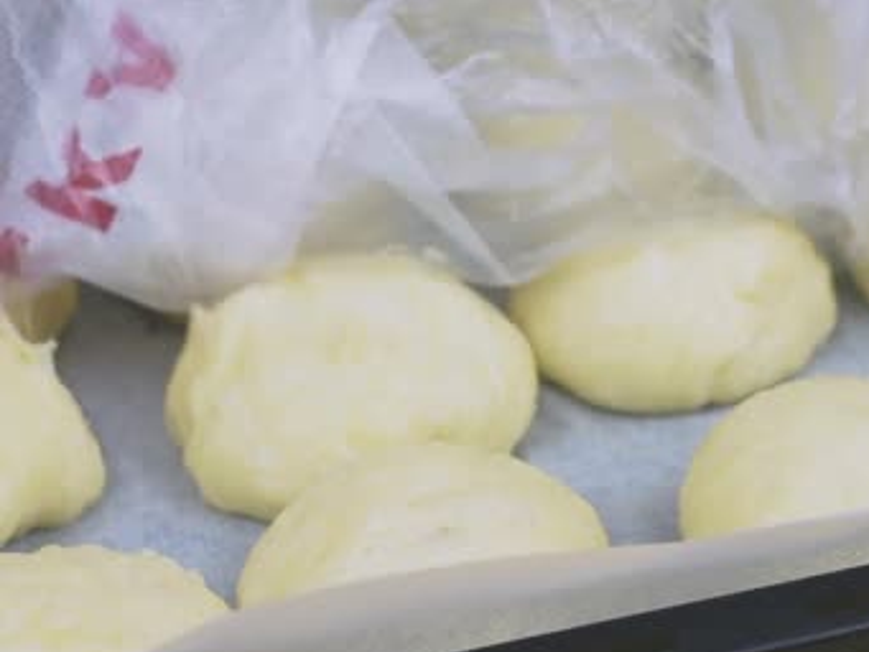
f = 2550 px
* **the round raw dough ball at (342, 375) range from camera (m):** 0.509
* **depth at the surface at (541, 645) (m):** 0.424
* **the round raw dough ball at (342, 375) / the surface at (222, 373) distance (m):** 0.024
